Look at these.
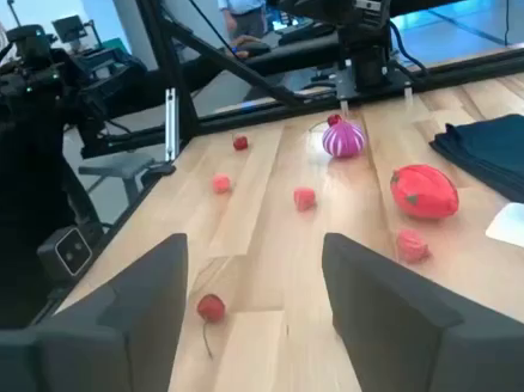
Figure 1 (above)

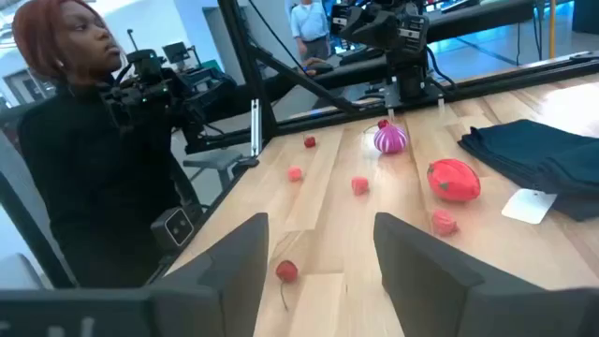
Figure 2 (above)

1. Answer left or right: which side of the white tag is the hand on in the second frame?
Left
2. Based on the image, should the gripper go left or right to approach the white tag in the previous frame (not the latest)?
Right
